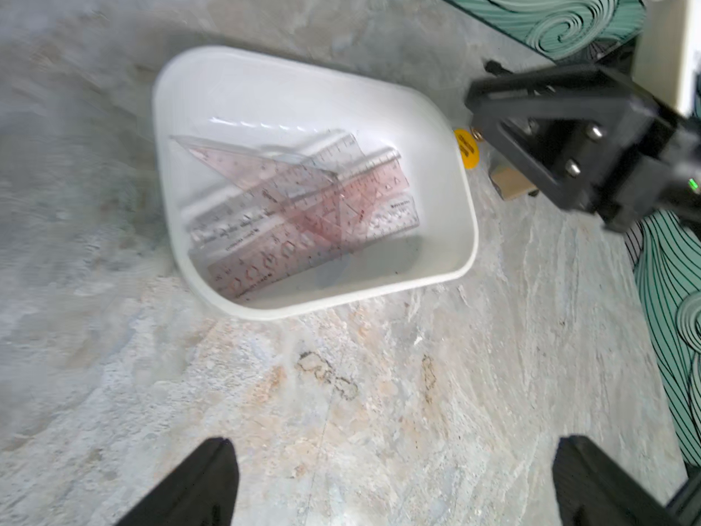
estimated depth of pixel (269, 127)	31.3 cm
pixel (124, 198) range from camera	25.8 cm
depth to pixel (591, 162)	20.2 cm
pixel (498, 307) depth	42.0 cm
estimated 3D distance, pixel (269, 127) to pixel (498, 307)	30.3 cm
pixel (72, 128) distance from viewpoint	25.1 cm
